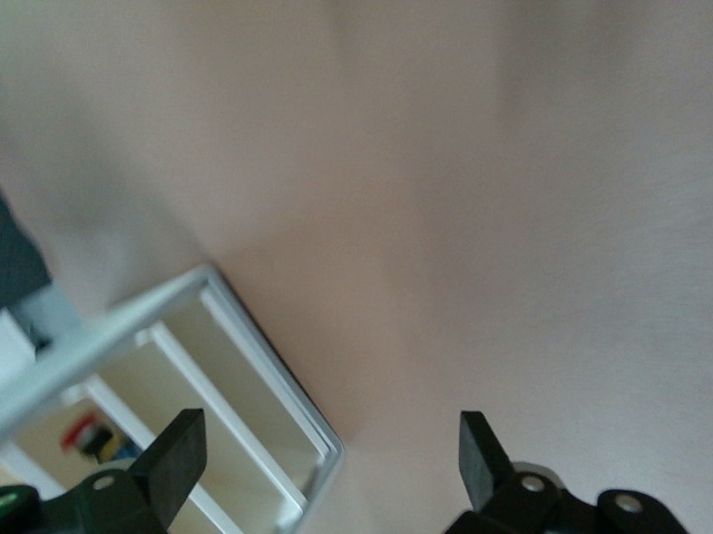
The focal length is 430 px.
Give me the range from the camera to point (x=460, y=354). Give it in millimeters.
352 millimeters
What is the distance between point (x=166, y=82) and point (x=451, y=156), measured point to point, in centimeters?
24.4 centimeters
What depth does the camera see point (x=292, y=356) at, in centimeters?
48.2 centimeters
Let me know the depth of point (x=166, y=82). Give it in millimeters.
348 millimeters
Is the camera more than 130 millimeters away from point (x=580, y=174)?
yes
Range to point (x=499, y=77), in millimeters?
228 millimeters
